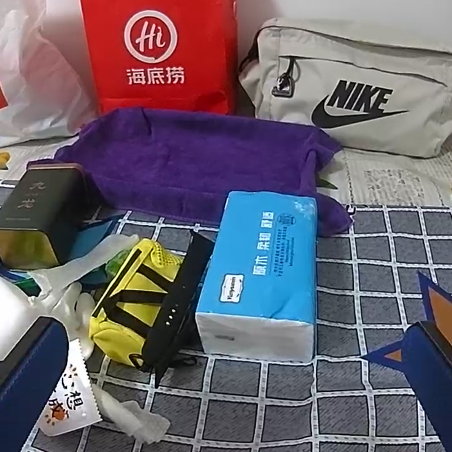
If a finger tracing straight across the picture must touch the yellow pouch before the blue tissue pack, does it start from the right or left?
Left.
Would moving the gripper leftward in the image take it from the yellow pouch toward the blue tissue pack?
No.
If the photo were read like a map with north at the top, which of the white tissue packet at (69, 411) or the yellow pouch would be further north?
The yellow pouch.
